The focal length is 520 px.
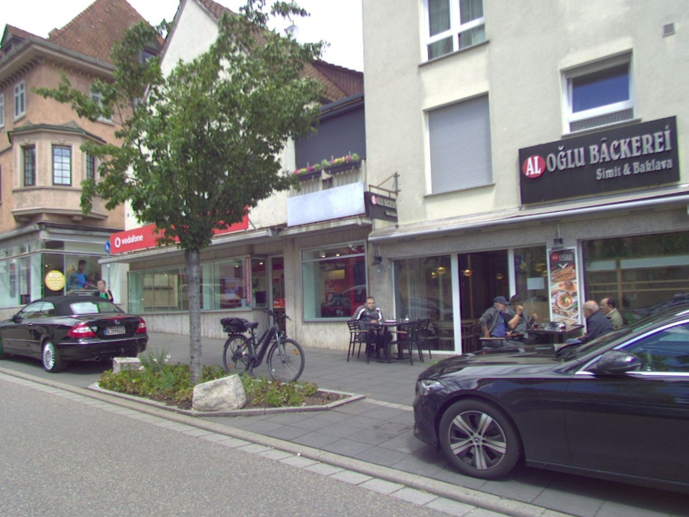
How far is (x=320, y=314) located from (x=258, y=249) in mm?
2408

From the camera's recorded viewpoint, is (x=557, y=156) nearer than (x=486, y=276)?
Yes

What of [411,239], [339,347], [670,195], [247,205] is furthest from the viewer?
[339,347]

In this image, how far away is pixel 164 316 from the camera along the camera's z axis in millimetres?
16730

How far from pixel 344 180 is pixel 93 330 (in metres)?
6.47

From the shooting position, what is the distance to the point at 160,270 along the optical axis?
1685cm

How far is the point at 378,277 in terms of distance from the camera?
11.7m

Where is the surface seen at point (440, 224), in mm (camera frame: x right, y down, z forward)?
(1939, -665, 10927)

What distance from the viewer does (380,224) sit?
38.5 ft

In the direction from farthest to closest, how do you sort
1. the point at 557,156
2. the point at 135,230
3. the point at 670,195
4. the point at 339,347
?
1. the point at 135,230
2. the point at 339,347
3. the point at 557,156
4. the point at 670,195

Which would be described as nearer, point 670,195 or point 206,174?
point 206,174

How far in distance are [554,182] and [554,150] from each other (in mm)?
568

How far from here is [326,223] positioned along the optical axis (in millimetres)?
11940

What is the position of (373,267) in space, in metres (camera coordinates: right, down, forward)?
(0.65, 0.20, 11.95)

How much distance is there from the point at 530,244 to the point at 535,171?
1313 mm

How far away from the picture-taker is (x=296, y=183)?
874cm

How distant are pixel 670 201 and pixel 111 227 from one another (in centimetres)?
1965

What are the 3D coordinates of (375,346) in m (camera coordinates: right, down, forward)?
(0.63, 1.79, 10.95)

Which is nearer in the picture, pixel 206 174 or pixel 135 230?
pixel 206 174

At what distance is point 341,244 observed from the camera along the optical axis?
12.6 m

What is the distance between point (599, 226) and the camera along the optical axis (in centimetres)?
924

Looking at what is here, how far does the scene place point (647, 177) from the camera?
28.9 ft

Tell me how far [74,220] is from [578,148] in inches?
706
